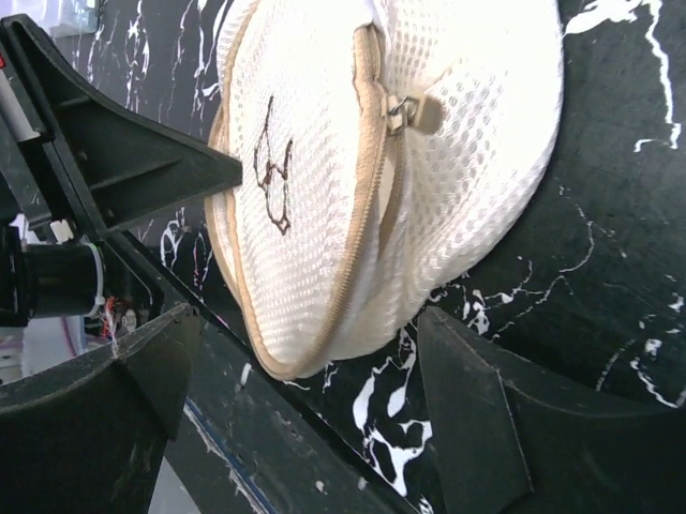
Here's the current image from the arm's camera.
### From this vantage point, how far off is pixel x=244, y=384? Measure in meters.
About 0.272 m.

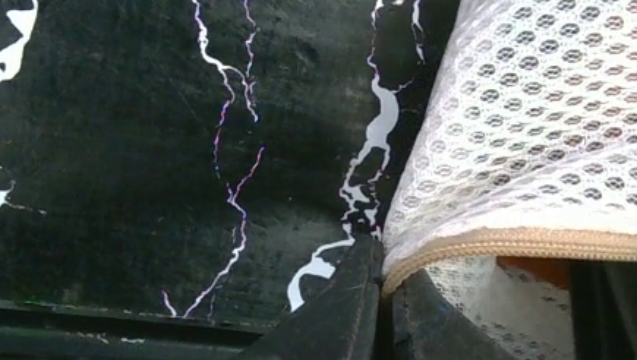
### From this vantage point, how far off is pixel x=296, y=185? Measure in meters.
About 0.202 m.

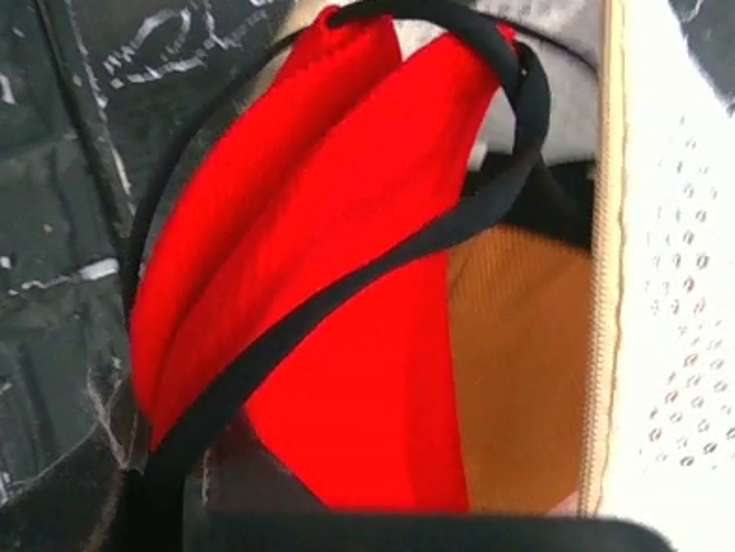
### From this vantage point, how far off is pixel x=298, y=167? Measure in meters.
About 0.131 m.

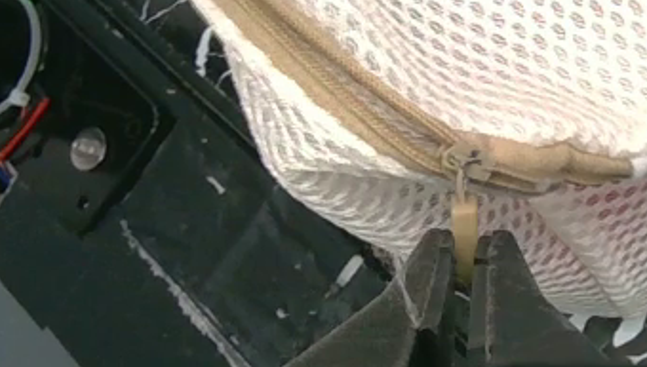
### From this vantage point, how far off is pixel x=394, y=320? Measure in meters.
About 0.100 m.

